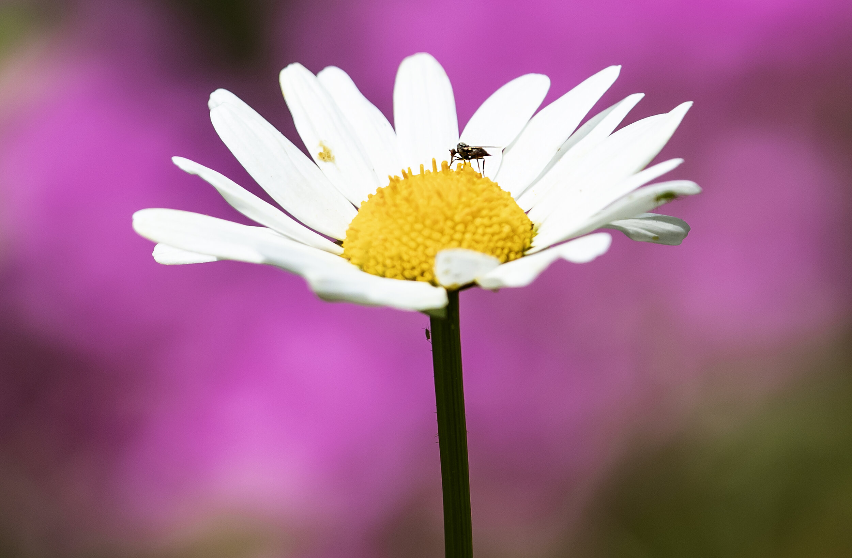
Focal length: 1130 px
What's the camera's distance to the daisy flower head?
0.097 m

Estimate the distance that separates the pollen disc floret located at x=435, y=222 and the daisy flower head located at x=423, y=193.
0.004 m

Please report the distance between the lens and the pollen disc floret.
0.094 m

Which object is bigger overall: the pollen disc floret or the daisy flower head?
The daisy flower head

